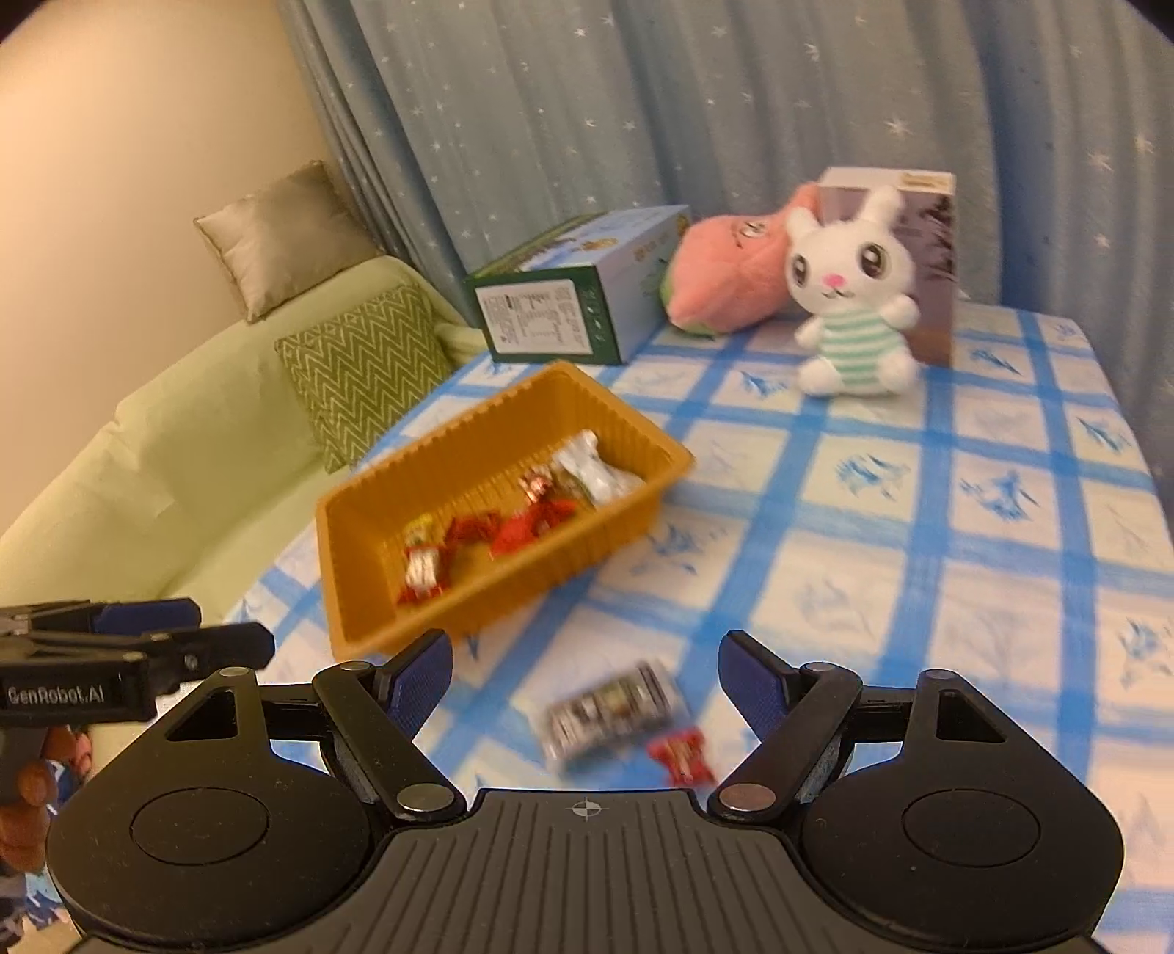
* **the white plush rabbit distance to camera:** 39 centimetres
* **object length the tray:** 27 centimetres
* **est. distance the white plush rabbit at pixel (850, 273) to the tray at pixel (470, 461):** 38 centimetres
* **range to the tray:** 50 centimetres
